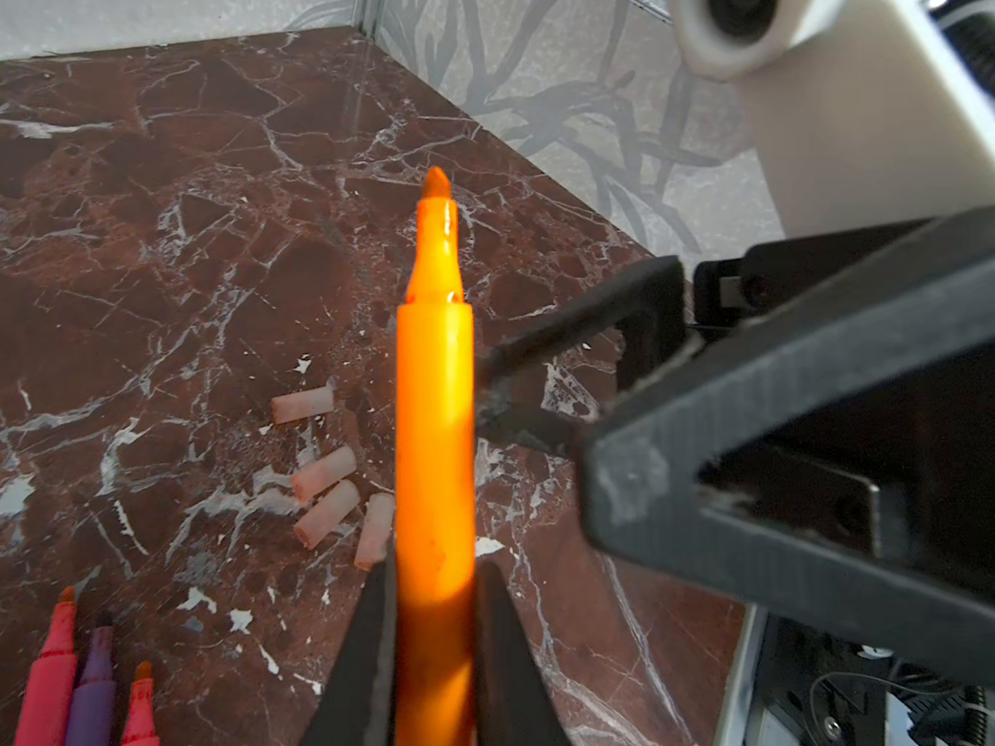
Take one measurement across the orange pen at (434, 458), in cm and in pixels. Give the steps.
Physical size ≈ 1.4 cm
Edges: (396, 458), (472, 458)
Size in pixels = 472 - 396 = 76 px
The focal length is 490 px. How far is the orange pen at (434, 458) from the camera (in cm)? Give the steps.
Distance = focal length × physical size / size in pixels = 490 × 1.4 / 76 = 9.0 cm
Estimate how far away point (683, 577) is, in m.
0.065
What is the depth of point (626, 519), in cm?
6.4
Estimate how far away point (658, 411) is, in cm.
6.4
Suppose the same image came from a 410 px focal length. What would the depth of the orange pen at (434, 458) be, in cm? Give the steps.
Distance = focal length × physical size / size in pixels = 410 × 1.4 / 76 = 7.6 cm
